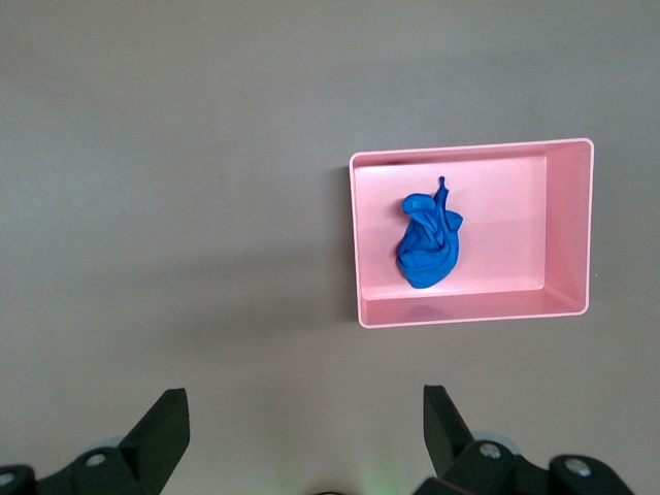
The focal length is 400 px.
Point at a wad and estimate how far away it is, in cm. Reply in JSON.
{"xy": [428, 239], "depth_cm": 58.8}
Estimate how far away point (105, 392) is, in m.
0.69
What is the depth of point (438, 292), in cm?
65.5
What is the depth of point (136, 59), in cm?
59.9
